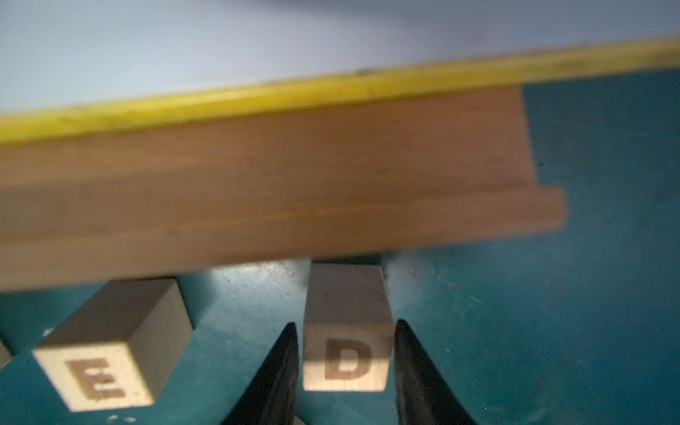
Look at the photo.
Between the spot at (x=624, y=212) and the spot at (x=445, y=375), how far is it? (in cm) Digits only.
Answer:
10.7
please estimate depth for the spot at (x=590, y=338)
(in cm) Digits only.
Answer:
13.0
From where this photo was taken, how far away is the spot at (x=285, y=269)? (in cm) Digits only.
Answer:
10.8
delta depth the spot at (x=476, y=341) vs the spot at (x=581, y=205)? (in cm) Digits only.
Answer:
2.6
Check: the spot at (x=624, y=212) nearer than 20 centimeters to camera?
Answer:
yes
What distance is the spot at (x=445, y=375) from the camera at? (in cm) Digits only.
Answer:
13.7
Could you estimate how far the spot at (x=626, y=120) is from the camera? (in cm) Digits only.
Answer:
9.0
